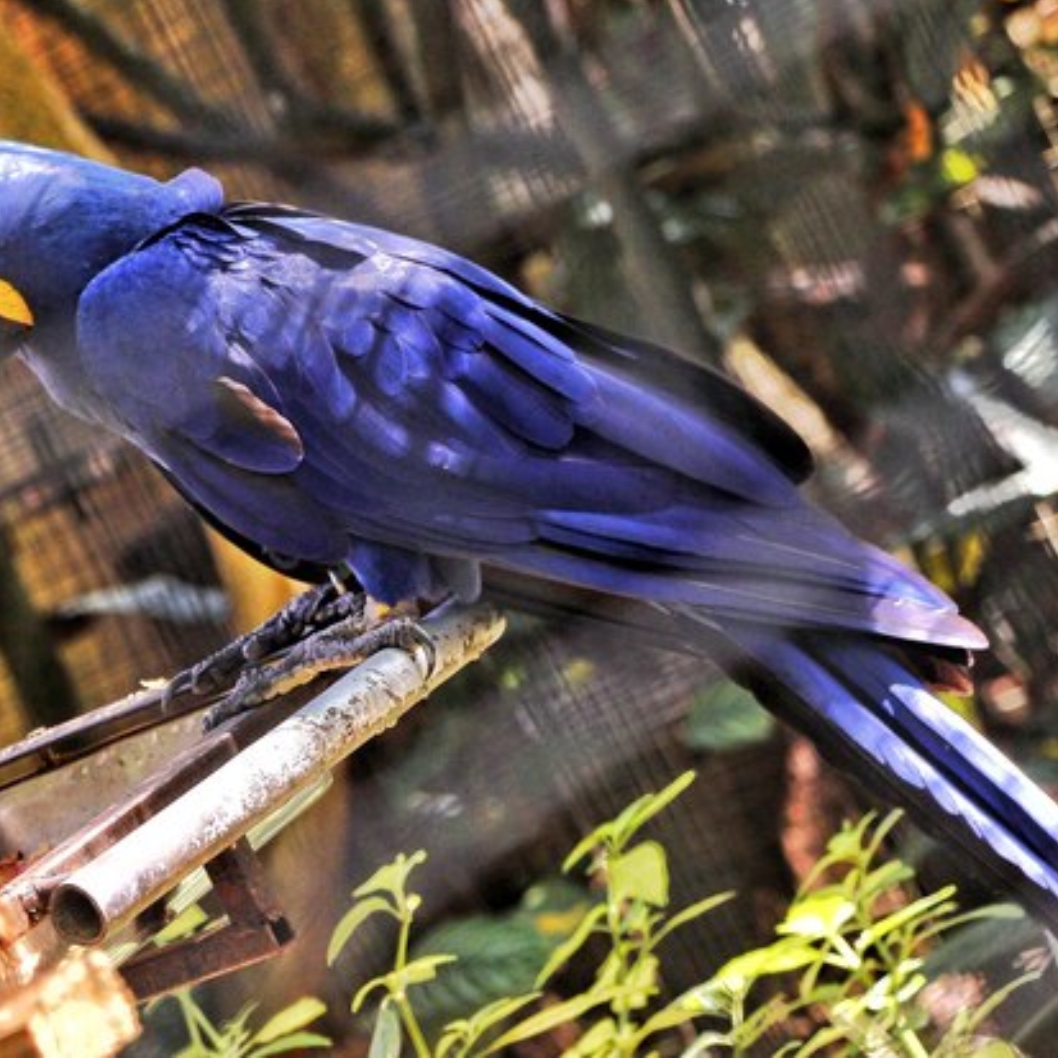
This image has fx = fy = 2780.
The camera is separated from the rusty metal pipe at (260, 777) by 133.3cm.
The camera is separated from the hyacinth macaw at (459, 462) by 158.9cm.
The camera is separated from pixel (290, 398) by 161.7cm.
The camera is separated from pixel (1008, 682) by 215.7cm.
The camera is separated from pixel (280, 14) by 227.2cm.
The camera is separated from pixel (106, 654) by 231.2cm.
